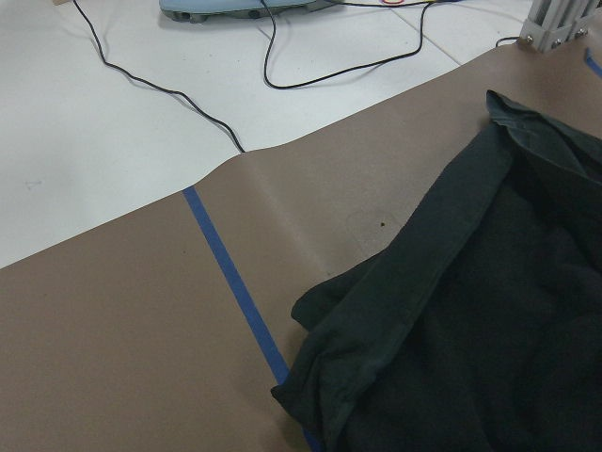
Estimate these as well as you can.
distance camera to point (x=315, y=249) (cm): 33.3
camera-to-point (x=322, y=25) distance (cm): 67.1
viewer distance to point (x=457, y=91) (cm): 41.7
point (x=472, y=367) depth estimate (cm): 27.4
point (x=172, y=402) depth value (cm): 27.9
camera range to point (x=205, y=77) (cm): 62.0
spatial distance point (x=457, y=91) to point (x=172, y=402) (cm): 36.2
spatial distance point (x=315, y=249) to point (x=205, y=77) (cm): 39.5
